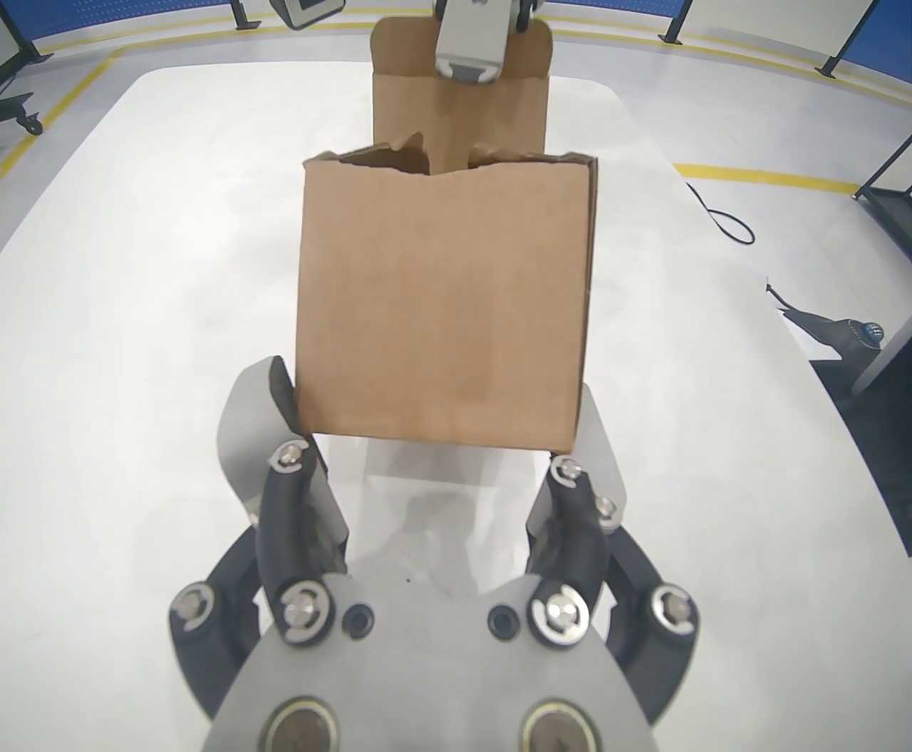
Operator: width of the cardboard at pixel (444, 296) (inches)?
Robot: About 3.3 in
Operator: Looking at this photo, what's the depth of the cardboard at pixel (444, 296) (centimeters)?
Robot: About 9.8 cm
